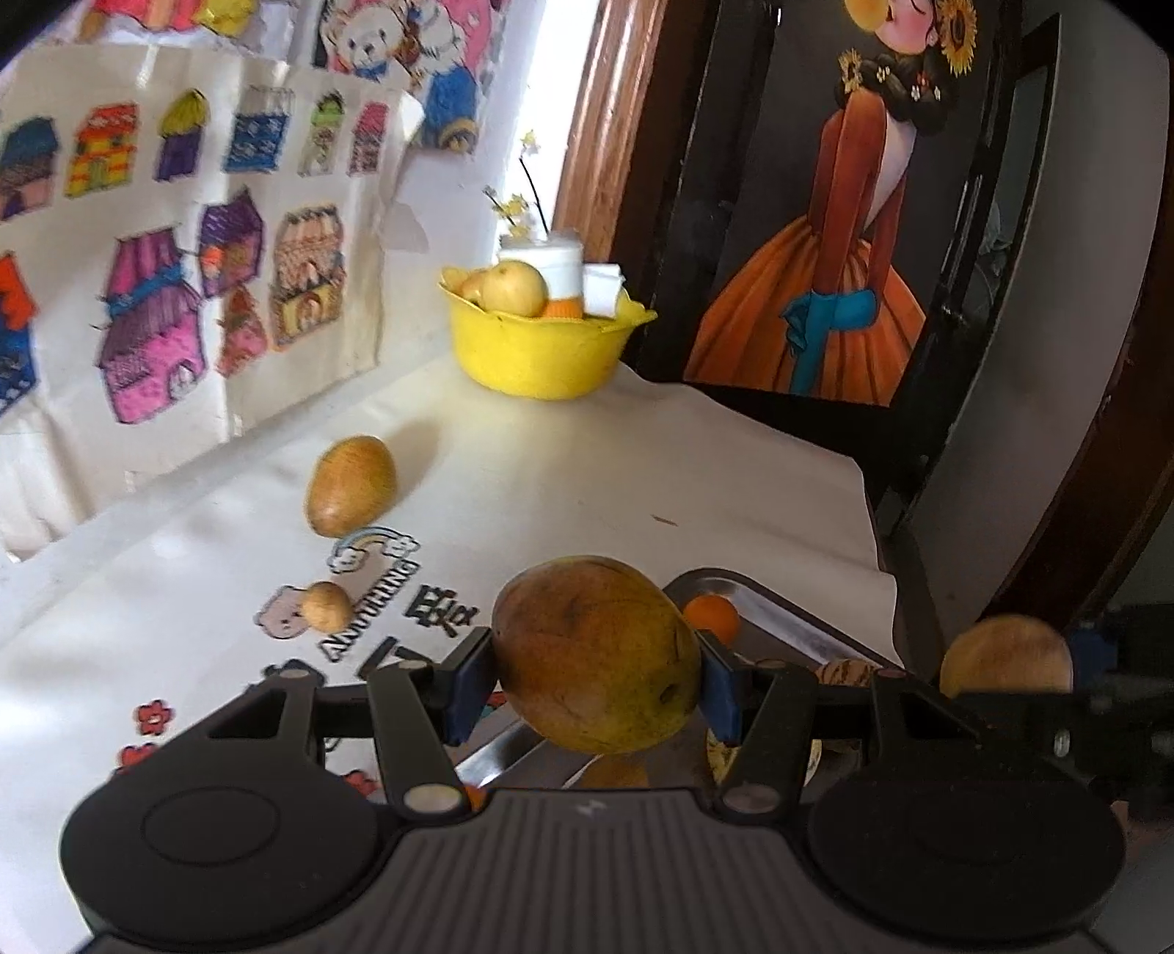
Input: I need the width of the large brownish-green mango. (Unit: centimetres)
Output: It's about 4.8 centimetres across.
Input: Which is nearest the camera out of the large brownish-green mango and the metal tray?
Output: The large brownish-green mango is nearer.
Input: The brown oval fruit and the yellow bowl: which one is nearer to the camera?
Output: The brown oval fruit, I think.
